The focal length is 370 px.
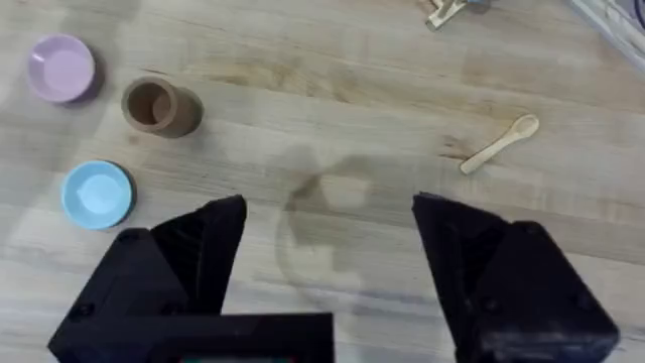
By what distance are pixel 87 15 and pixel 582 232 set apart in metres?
0.65

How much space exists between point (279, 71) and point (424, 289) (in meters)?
0.31

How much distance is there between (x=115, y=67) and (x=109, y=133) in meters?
0.08

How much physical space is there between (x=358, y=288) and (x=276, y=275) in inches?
3.87

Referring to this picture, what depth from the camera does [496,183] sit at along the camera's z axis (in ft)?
1.46

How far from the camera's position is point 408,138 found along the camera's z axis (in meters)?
0.44

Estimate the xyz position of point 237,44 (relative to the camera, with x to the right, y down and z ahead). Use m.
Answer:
(-0.107, -0.157, 0.440)

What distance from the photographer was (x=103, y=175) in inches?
16.87

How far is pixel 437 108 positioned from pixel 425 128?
2.9 cm

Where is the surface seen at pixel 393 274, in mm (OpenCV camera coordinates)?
(80, 118, 441)

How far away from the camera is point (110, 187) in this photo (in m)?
0.43

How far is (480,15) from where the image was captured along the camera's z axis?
0.45 meters

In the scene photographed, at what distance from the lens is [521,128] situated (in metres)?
0.44

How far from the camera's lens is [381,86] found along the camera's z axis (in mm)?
443

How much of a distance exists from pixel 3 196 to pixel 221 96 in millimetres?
279

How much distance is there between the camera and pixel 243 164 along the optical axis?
0.44 metres

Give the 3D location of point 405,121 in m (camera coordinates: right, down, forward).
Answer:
(0.095, -0.066, 0.444)

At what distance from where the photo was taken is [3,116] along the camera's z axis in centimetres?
43.2
